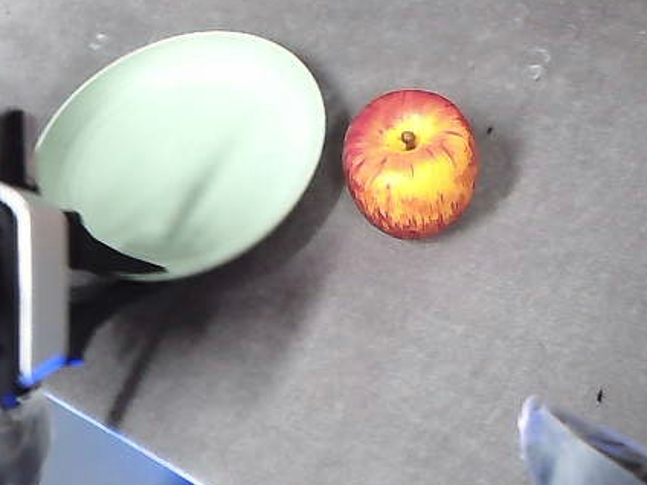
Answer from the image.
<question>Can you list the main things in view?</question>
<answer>Pale green plate, red and yellow apple, gripper parts, grey surface</answer>
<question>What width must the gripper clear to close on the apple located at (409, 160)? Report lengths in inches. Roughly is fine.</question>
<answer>3</answer>
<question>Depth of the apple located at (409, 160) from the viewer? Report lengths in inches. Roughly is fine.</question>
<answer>13</answer>
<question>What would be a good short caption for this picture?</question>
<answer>A robot gripper at a green plate beside an apple</answer>
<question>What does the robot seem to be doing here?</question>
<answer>Gripping or moving a plate</answer>
